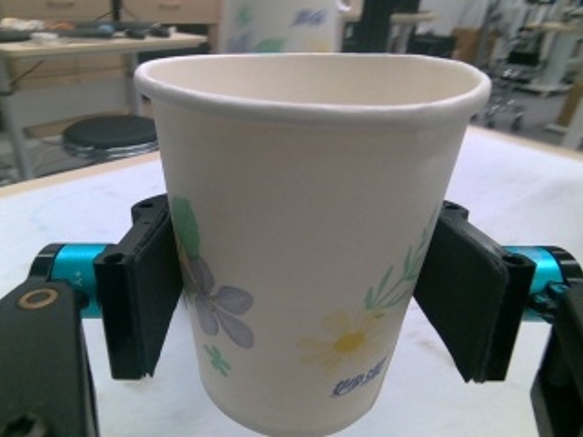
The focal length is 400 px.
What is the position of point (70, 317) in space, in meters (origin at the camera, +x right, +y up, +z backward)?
(-0.033, -0.015, -0.056)

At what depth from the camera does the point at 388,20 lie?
140.9 cm

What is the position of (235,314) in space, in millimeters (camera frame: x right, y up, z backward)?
(-11, -19, -77)

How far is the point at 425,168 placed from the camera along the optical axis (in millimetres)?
65

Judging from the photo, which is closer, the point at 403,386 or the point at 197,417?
the point at 197,417

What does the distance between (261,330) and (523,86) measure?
5170 millimetres

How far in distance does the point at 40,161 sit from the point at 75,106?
0.474 metres

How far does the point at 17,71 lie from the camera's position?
60.70 inches

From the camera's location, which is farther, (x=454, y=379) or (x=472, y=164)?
(x=472, y=164)

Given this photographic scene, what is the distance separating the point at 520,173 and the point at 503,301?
50.0 cm

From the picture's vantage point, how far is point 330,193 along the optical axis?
61 mm

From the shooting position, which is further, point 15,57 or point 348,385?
point 15,57

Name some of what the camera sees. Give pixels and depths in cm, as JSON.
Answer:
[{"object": "flower-printed white paper cup", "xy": [308, 244], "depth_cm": 6.6}]

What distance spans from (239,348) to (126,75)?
79.16 inches

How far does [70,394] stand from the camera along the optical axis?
0.045 metres

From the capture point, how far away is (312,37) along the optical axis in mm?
179

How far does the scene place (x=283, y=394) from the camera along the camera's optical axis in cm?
8.3

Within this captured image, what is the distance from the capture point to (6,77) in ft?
4.670
